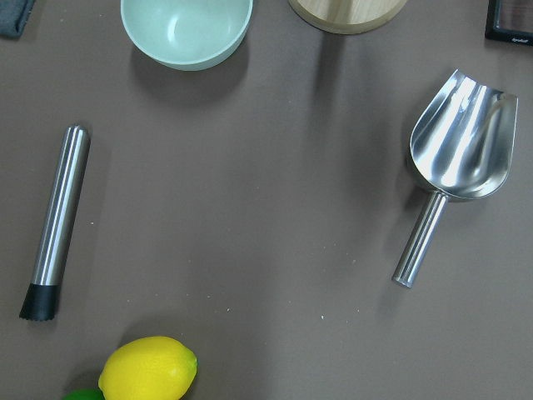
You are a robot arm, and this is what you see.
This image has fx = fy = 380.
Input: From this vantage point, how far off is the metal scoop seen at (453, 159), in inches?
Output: 15.1
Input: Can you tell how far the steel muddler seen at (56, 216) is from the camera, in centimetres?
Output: 40.3
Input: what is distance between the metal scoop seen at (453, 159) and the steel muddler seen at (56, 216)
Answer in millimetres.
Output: 412
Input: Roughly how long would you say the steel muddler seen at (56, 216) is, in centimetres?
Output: 20.6
